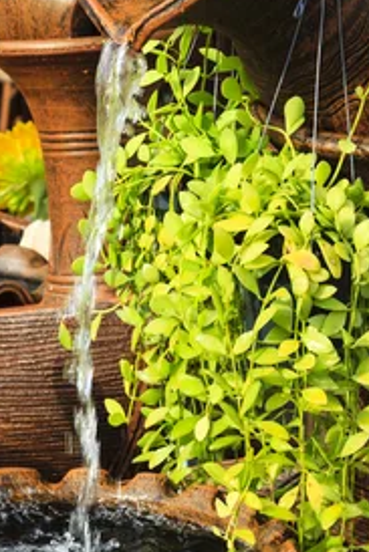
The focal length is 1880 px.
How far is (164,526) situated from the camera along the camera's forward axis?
6.29ft

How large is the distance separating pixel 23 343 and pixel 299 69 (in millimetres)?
612

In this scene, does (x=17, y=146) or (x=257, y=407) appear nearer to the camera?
(x=257, y=407)

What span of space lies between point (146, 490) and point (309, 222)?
0.38m

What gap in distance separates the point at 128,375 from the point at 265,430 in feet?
0.74

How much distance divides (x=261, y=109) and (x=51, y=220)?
67 centimetres

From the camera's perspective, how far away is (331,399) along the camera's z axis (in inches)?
71.9

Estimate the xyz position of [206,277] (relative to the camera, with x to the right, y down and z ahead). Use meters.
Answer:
(0.02, 0.00, 1.86)

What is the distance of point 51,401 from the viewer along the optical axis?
7.56 ft

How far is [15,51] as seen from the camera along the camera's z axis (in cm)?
248

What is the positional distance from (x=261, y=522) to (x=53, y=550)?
21 cm

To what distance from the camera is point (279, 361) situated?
1819mm

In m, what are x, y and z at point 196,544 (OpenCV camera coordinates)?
(0.01, 0.26, 1.86)

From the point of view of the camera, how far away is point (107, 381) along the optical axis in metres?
2.30

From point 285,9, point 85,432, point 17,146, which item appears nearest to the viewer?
point 285,9

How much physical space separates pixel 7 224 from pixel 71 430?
1.04 meters

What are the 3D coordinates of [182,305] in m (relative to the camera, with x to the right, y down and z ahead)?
(0.00, 0.03, 1.89)

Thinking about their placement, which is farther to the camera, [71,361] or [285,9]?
[71,361]

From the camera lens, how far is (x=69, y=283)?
2.50 meters

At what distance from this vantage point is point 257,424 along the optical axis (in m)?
1.81

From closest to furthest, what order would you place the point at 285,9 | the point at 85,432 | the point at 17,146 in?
the point at 285,9 < the point at 85,432 < the point at 17,146

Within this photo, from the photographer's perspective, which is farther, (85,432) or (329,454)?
(85,432)

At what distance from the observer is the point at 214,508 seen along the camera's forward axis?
190 centimetres
